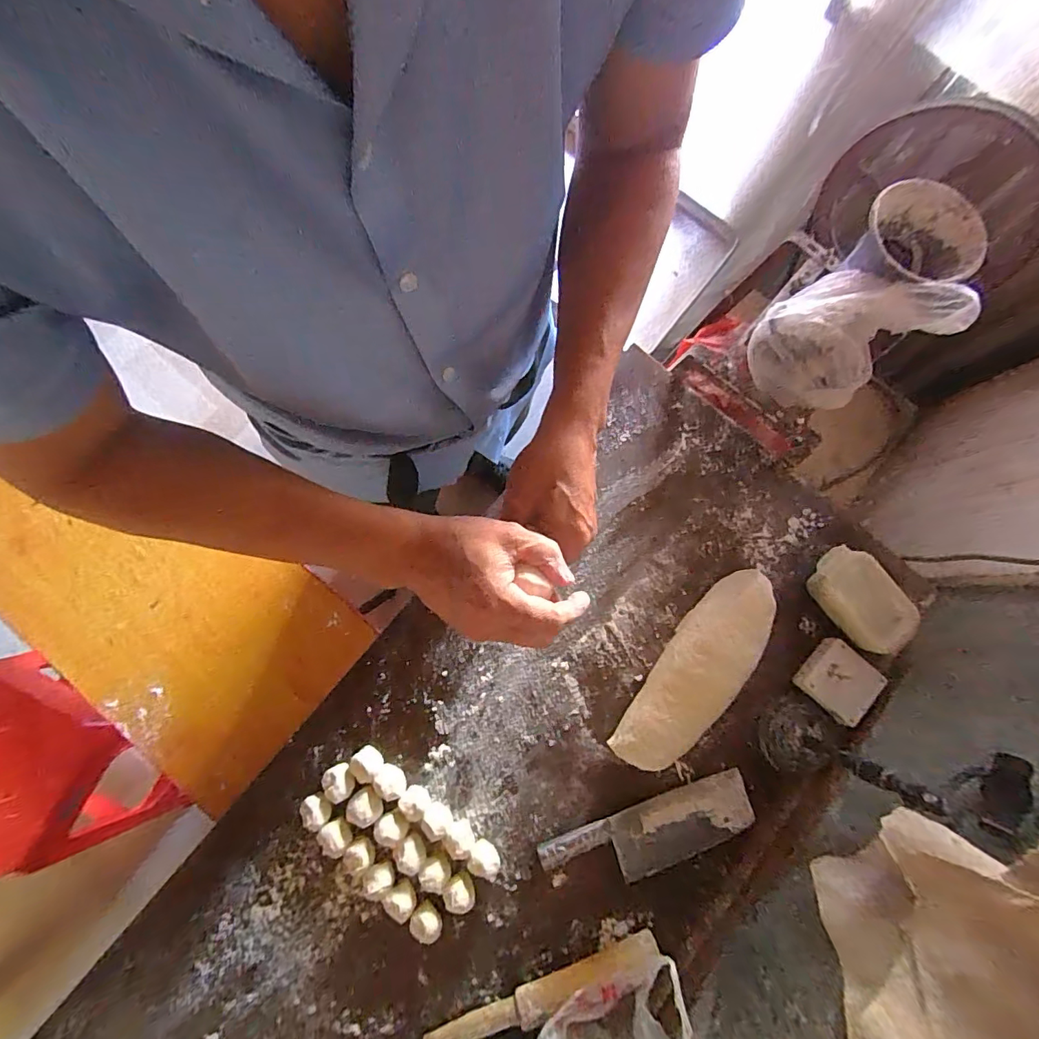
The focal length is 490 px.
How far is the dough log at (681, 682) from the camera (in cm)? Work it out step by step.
Edges: (762, 573), (633, 767)
Physical span ~ 31.8 cm
Span in the image = sqrt((762 - 633)**2 + (767 - 573)**2) = 233 px
Distance from the camera = focal length * physical span / span in the image = 490 * 31.8 / 233 = 66.9 cm
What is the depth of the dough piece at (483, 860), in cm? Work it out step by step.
Edges: (484, 838), (484, 879)
Physical span ~ 5.4 cm
Span in the image = 879 - 838 = 41 px
Distance from the camera = focal length * physical span / span in the image = 490 * 5.4 / 41 = 64.5 cm
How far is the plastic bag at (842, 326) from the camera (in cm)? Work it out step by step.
Edges: (764, 398), (949, 283)
Physical span ~ 26.4 cm
Span in the image = sqrt((949 - 764)**2 + (398 - 283)**2) = 218 px
Distance from the camera = focal length * physical span / span in the image = 490 * 26.4 / 218 = 59.3 cm
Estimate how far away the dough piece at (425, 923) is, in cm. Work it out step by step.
Edges: (425, 900), (425, 945)
Physical span ~ 5.8 cm
Span in the image = 945 - 900 = 45 px
Distance from the camera = focal length * physical span / span in the image = 490 * 5.8 / 45 = 63.2 cm
